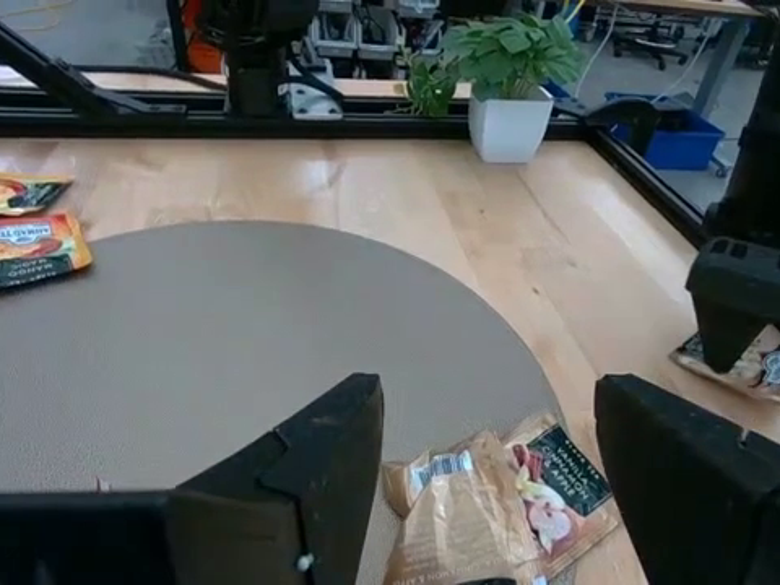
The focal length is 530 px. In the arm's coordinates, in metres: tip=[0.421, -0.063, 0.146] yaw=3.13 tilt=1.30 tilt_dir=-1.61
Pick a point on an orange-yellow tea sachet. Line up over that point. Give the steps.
Orange-yellow tea sachet: at (25, 251)
Spot straight below the gripper: below the image
Gap right in the image: about -0.271 m
Gap up in the image: about 0.214 m
Image right, in the arm's axes = (cos(yaw), sin(yaw)) = (cos(3.13), sin(3.13)) = (-1.000, 0.012)
Image up, in the arm's axes = (-sin(yaw), cos(yaw)) = (-0.012, -1.000)
Move = gap right * image right + gap up * image up = -0.271 * (-1.000, 0.012) + 0.214 * (-0.012, -1.000) = (0.268, -0.217) m
Goal = tip + move = (0.421, -0.063) + (0.268, -0.217) = (0.689, -0.280) m
Distance to move = sqrt(0.268^2 + (-0.217)^2) = 0.345 m
Lined up already (within 0.02 m)? 0.345 >= 0.02, so no
